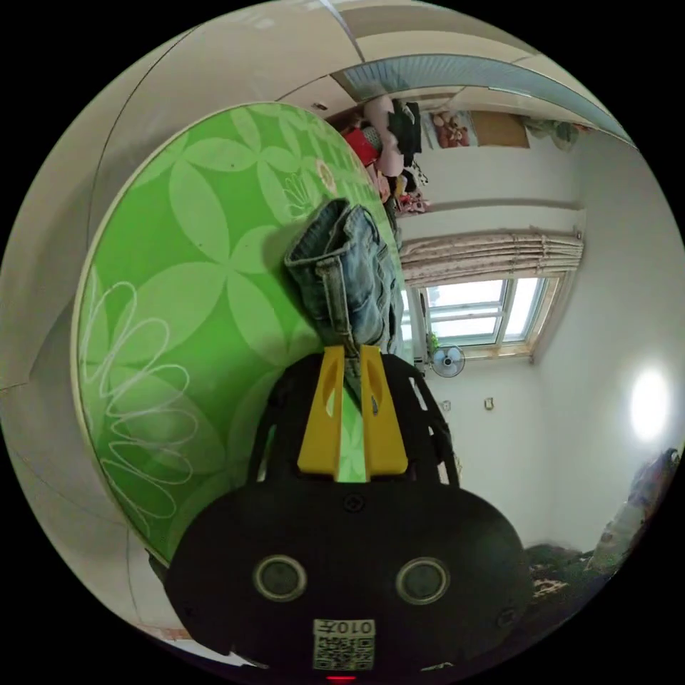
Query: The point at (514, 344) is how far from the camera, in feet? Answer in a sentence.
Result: The depth is 10.1 feet.
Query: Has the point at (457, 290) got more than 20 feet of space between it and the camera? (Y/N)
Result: N
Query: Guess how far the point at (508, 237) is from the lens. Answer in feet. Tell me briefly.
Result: Close to 4.8 feet.
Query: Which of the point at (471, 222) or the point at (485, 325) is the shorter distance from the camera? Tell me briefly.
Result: Should be the point at (471, 222).
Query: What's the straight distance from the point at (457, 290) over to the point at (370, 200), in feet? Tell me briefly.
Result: Around 9.5 feet.
